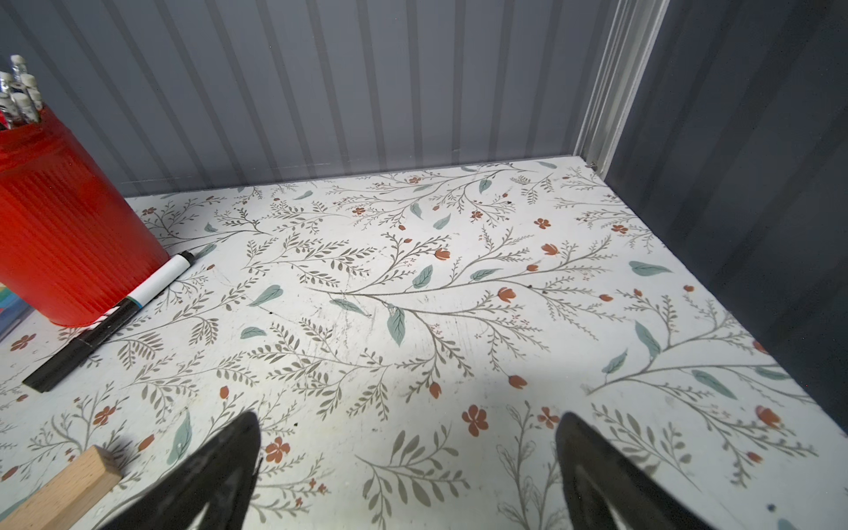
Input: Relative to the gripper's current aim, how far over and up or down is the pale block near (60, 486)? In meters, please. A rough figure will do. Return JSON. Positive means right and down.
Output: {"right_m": -0.20, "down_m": 0.10}
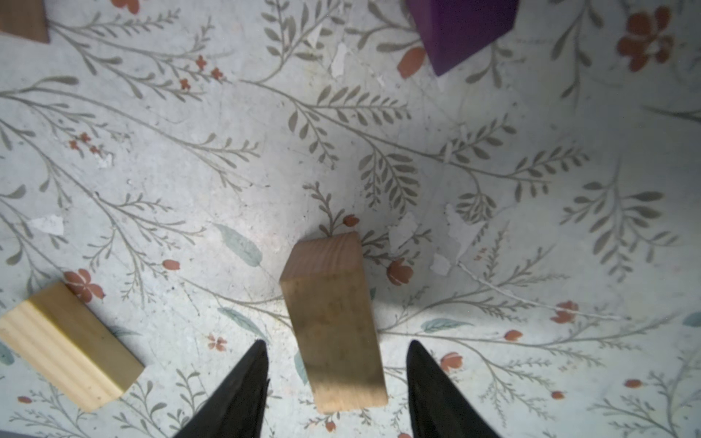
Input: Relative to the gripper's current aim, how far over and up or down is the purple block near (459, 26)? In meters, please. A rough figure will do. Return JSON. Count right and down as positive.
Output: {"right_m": 0.04, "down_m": -0.10}
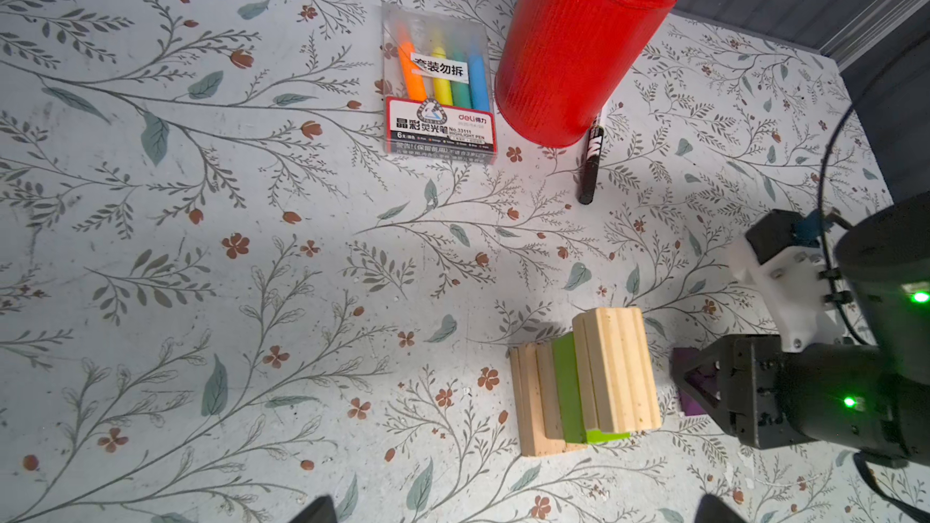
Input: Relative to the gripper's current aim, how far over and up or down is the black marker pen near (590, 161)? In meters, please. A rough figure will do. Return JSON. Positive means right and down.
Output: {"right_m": 0.08, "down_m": -0.05}
